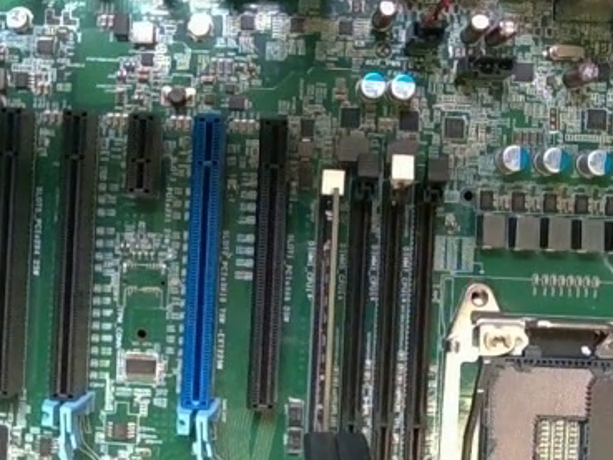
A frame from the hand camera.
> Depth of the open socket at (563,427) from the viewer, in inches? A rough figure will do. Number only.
8
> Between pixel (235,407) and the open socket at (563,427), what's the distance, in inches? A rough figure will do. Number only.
4
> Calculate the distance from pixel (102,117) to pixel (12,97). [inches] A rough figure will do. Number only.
1
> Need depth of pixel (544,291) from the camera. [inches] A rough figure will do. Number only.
8
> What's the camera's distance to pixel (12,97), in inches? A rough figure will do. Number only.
8
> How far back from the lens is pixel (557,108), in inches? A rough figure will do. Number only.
8
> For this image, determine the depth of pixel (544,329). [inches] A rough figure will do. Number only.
8
